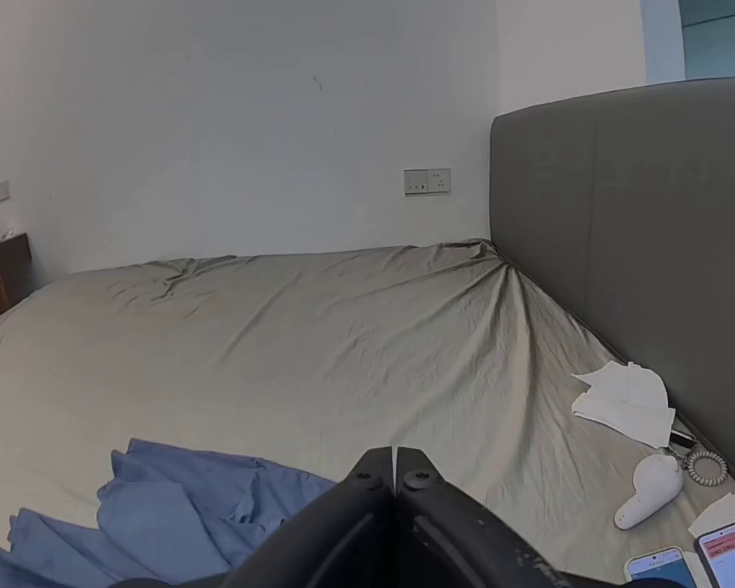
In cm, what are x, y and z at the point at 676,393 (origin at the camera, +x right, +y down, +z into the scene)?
(46.0, 15.5, 42.3)

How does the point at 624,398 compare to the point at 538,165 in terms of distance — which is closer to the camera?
the point at 624,398

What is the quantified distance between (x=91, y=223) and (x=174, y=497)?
5.097ft

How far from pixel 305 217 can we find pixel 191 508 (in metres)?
1.174

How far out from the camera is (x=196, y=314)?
0.949m

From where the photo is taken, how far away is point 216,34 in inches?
45.44

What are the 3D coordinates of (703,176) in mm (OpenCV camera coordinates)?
(435, -155, 341)

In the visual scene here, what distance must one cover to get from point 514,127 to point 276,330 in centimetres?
89.9

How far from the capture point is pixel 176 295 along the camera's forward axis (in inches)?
43.10

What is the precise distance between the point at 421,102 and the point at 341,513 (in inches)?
55.73

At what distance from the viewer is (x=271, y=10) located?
3.697 feet

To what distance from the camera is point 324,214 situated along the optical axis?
4.638 ft

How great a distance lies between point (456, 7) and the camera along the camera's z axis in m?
1.114

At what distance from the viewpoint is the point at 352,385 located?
0.629 metres

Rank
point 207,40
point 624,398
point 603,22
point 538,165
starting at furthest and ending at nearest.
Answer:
point 207,40 → point 538,165 → point 603,22 → point 624,398

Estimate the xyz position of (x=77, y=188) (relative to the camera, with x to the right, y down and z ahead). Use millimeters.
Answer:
(-1339, -467, 1358)

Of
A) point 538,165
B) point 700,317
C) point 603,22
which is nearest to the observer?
point 700,317

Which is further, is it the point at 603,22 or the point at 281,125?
the point at 281,125

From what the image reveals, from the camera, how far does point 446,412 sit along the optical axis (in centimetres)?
54.2

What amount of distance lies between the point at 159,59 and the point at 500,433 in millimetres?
1685

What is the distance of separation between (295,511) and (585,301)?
66.9 centimetres

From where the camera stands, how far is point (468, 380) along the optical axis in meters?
0.610

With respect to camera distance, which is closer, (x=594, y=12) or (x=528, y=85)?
(x=594, y=12)
